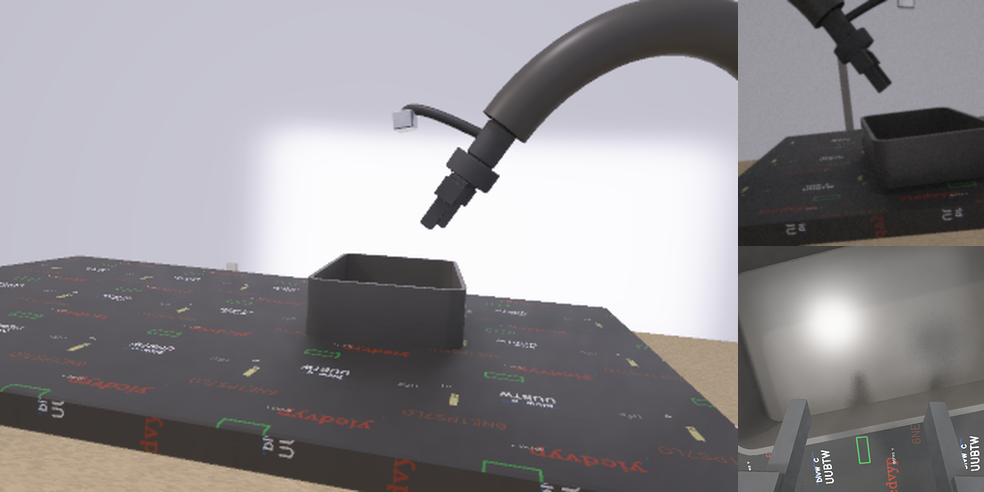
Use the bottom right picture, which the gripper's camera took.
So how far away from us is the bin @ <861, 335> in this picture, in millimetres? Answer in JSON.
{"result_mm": 239}

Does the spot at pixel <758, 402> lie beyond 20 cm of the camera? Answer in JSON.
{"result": true}

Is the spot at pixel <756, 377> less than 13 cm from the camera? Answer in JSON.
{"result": false}

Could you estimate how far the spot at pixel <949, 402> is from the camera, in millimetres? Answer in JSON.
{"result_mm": 202}

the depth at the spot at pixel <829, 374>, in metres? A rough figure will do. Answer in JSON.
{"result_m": 0.25}

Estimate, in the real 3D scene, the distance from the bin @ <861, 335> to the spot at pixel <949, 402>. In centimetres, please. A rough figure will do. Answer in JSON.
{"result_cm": 11}

